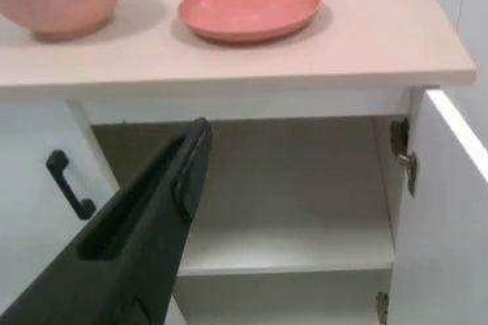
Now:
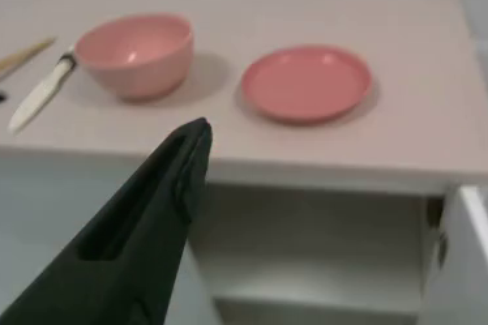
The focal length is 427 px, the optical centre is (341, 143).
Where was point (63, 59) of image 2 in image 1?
out of view
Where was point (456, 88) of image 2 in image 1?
[410, 7]
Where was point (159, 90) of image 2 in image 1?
[84, 22]
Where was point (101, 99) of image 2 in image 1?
[13, 41]
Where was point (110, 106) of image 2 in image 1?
[25, 45]
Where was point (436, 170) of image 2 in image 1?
[400, 70]
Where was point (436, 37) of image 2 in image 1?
out of view
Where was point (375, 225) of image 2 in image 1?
[336, 184]
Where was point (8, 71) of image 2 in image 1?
out of view
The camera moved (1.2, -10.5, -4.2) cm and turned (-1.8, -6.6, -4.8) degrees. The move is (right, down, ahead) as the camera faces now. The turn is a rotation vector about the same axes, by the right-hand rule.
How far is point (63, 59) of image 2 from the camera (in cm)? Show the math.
In image 1: out of view, so can't triangulate
Depth ~ 62.4 cm
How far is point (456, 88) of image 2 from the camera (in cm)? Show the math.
In image 1: (410, 7)
Lens distortion: small
Corrected for the turn = (410, 7) rotated by (1.8, 6.6, 4.8) degrees = (475, -3)
Parallax in y = -3 - 88 = -91 px
Pixels from centre = -3 - 143 = -146 px
Depth = (focal length * move down - pixels from centre * move ahead) / parallax = (427 * (-10.5) - (-146) * (-4.2)) / (-91) = (-4483.5 - 613.2) / (-91) = -5096.7 / (-91) = 56.0 cm
